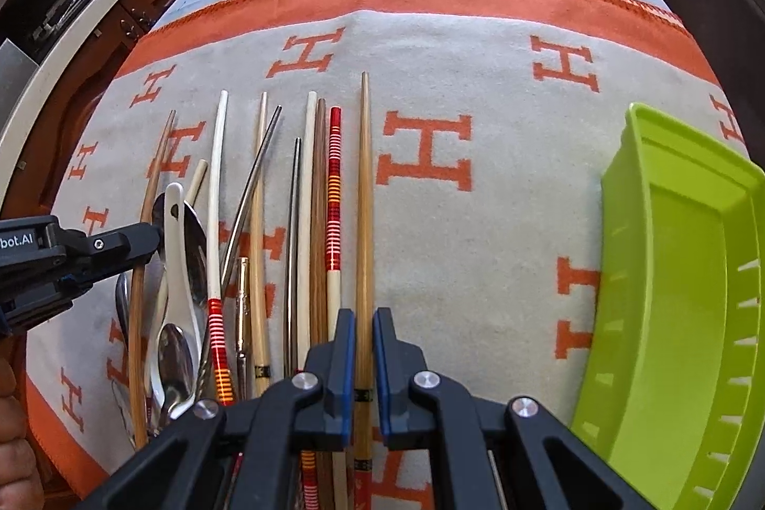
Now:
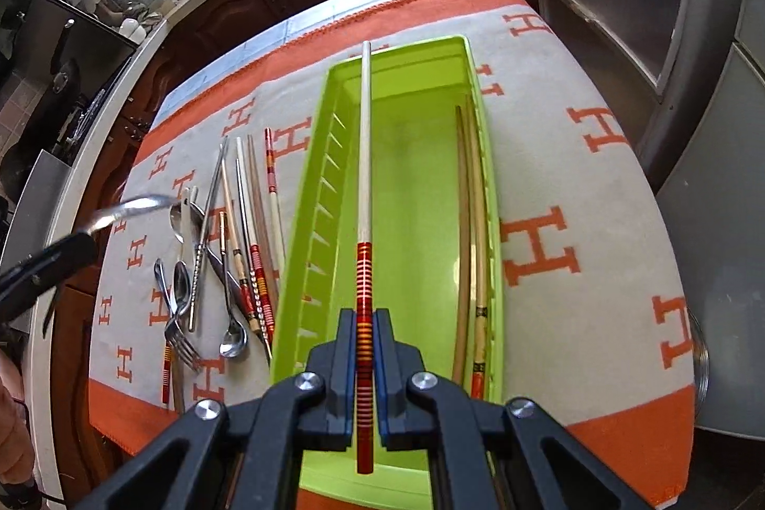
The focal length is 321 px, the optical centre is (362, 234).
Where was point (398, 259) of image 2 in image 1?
hidden
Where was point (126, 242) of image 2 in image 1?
[80, 202]
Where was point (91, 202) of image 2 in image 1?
[53, 115]
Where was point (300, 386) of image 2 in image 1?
on the gripper
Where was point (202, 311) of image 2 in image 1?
hidden
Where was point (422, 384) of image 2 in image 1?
on the gripper
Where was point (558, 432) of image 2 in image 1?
on the gripper
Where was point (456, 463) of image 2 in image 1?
on the gripper
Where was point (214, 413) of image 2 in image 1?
on the gripper
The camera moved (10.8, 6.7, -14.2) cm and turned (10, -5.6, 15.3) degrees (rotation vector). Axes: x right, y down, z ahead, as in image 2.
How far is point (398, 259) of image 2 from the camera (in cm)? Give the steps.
Match in image 1: hidden, so can't triangulate
Depth ~ 20.5 cm
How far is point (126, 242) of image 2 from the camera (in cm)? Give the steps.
Match in image 1: (80, 202)
Lens distortion: too large to triangulate
Depth ~ 38.3 cm
